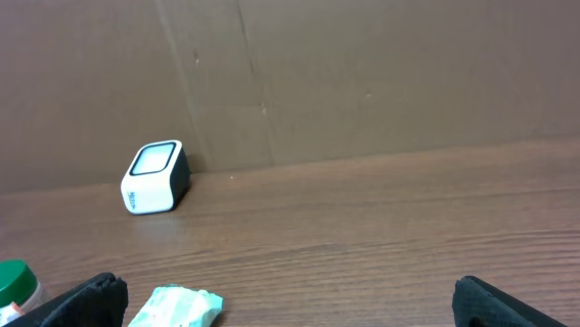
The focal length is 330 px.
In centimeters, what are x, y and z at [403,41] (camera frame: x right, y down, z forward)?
(18.4, -19.7, 53.5)

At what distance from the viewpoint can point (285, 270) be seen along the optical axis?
0.379m

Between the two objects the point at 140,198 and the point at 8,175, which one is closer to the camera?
the point at 140,198

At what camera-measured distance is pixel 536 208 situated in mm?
393

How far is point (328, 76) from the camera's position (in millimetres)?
579

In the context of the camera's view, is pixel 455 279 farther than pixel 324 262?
No

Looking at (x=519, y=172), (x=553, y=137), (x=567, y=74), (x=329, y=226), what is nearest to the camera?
(x=329, y=226)

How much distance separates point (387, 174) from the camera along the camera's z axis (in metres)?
0.540

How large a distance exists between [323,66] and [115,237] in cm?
44.1

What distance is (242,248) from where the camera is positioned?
43.2 centimetres

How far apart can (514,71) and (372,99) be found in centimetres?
22.5

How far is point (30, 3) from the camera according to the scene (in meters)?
0.628

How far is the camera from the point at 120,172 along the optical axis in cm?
75.5

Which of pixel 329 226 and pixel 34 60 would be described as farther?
pixel 34 60

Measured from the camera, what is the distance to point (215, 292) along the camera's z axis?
368mm

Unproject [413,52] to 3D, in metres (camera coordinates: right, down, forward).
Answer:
(0.203, -0.180, 0.540)

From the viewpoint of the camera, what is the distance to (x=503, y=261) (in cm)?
32.6

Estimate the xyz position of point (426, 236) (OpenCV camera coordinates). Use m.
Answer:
(0.160, 0.085, 0.385)

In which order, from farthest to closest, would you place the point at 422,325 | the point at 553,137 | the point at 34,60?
the point at 34,60, the point at 553,137, the point at 422,325

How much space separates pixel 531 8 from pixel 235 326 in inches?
23.25

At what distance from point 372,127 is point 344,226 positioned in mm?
237

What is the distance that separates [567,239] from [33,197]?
97.7 centimetres
